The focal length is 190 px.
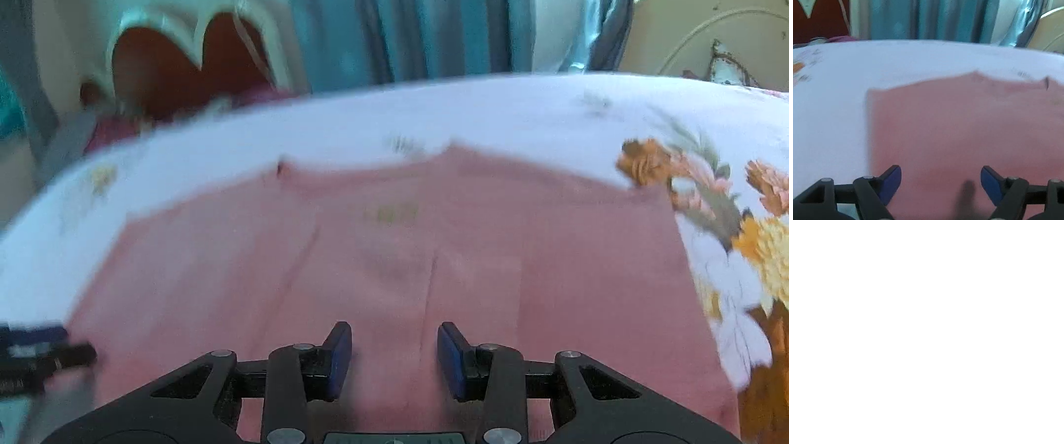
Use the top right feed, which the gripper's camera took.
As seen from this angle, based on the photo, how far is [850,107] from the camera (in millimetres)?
215

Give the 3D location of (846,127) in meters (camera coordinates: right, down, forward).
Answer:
(-0.086, 0.017, 0.188)

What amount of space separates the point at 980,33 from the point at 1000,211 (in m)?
1.30

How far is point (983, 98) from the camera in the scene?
244 mm

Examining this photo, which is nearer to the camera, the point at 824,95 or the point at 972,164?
the point at 972,164

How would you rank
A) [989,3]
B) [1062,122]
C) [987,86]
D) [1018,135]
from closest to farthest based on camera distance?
1. [1018,135]
2. [1062,122]
3. [987,86]
4. [989,3]

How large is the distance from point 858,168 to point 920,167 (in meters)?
0.05

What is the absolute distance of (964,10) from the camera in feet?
3.67

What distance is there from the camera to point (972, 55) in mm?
383

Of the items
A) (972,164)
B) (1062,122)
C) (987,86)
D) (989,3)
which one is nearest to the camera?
(972,164)

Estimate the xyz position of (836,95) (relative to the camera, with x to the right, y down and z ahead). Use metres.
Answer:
(-0.122, -0.021, 0.234)

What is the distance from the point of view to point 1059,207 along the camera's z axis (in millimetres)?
57

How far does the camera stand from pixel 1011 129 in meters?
0.20

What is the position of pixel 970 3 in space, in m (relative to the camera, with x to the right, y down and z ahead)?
(0.257, -0.688, 1.075)

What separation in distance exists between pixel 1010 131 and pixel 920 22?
1.14 m

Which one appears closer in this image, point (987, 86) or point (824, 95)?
point (824, 95)

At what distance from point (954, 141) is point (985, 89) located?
0.12 metres

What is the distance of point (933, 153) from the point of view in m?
0.16

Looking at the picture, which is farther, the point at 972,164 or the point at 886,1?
the point at 886,1

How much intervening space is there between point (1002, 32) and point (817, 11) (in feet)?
4.35

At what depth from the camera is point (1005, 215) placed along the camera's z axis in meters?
0.06

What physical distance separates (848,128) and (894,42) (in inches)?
11.59

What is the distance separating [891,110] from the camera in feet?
0.69
